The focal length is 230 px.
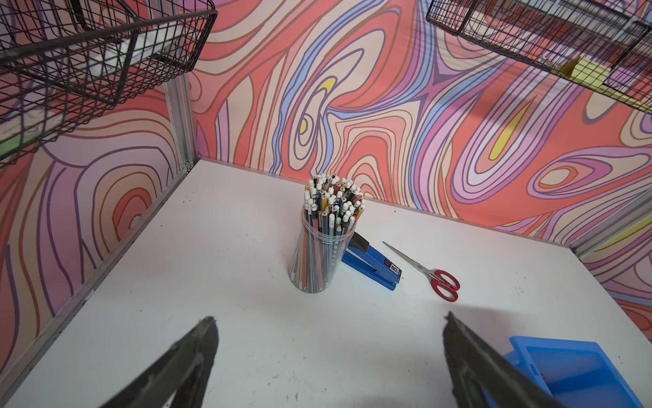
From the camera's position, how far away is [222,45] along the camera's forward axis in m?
0.448

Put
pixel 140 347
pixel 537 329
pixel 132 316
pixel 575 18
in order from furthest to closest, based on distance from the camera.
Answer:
pixel 537 329 → pixel 575 18 → pixel 132 316 → pixel 140 347

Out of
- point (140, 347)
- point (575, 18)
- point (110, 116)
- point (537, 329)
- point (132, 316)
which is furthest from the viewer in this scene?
point (537, 329)

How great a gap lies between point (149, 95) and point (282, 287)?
40.9 cm

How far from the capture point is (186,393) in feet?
0.268

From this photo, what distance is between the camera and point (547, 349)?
0.323 m

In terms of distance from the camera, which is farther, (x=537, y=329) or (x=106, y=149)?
(x=537, y=329)

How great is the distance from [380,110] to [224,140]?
0.385 metres

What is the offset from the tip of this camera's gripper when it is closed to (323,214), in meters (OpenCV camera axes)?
(-0.005, -0.034, 0.188)

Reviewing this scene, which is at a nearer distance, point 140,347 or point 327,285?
point 140,347

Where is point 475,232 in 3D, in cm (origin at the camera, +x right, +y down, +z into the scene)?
(42.4, 8.5, 65.3)

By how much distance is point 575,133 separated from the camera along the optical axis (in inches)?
20.98

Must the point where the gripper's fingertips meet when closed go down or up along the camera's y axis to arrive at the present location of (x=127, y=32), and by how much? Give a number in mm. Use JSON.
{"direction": "up", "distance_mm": 157}

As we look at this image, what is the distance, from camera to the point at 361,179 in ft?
2.061

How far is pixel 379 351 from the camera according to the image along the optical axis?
364mm

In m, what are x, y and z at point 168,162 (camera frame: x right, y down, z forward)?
(-0.365, -0.082, 0.523)

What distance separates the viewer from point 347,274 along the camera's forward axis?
1.475 feet

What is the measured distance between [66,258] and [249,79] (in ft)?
1.347

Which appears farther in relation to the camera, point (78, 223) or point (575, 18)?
point (575, 18)

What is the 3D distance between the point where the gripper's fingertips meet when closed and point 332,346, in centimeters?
30.3

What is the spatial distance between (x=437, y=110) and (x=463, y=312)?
0.404 meters

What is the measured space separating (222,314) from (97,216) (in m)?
0.248

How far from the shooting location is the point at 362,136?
21.91 inches

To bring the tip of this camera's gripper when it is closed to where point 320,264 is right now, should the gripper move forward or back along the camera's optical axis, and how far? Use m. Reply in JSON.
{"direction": "forward", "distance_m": 0.258}

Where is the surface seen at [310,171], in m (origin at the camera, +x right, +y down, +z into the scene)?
(-0.047, -0.074, 0.620)

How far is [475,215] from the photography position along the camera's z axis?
2.261ft

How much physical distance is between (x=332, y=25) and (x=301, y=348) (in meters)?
0.523
